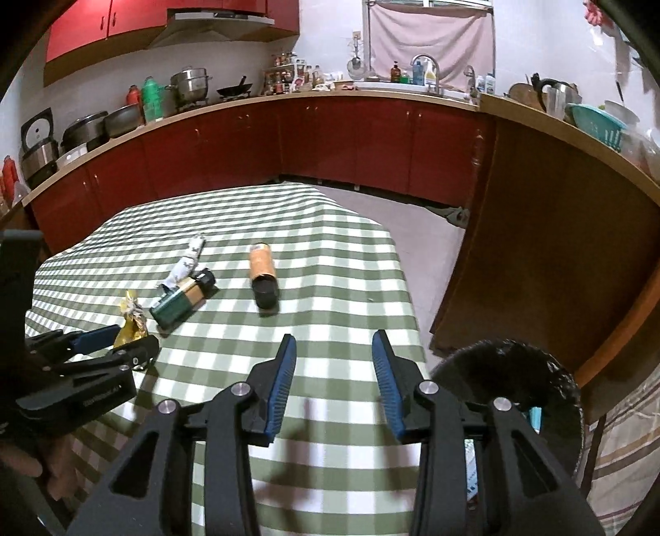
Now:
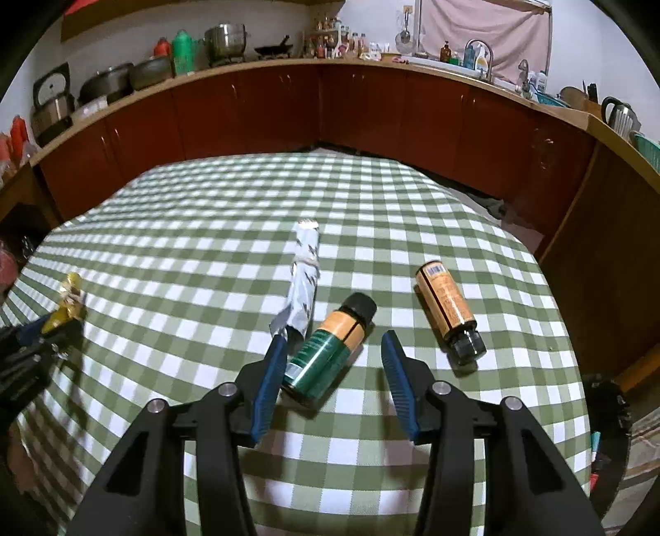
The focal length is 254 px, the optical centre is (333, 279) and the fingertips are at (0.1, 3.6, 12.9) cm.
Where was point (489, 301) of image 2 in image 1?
[308, 268]
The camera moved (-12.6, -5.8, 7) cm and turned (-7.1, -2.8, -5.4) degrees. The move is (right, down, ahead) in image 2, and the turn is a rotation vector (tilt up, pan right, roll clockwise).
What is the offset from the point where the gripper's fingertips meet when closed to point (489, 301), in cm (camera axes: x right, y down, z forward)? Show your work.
Match in image 1: (308, 268)
Lens distortion: too large to triangulate
Depth by eye: about 16.4 cm
Right of the camera: about 11.7 cm
Down from the camera: about 1.7 cm
From the fingertips = (right, down, depth) - fingertips = (11.7, 1.7, 16.4) - (0.1, 3.6, 12.9) = (11.6, -1.9, 3.5) cm
Is that point where the fingertips would close? no
